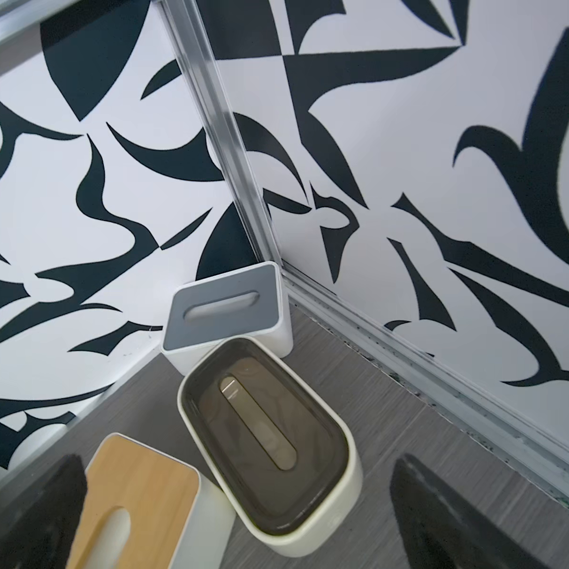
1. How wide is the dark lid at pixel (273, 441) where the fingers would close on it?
A grasp on the dark lid at pixel (273, 441) requires a jaw opening of about 4.2 inches.
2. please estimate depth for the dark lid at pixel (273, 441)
The depth of the dark lid at pixel (273, 441) is 11.7 inches.
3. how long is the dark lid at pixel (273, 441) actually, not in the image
The estimated length of the dark lid at pixel (273, 441) is 7.3 inches.
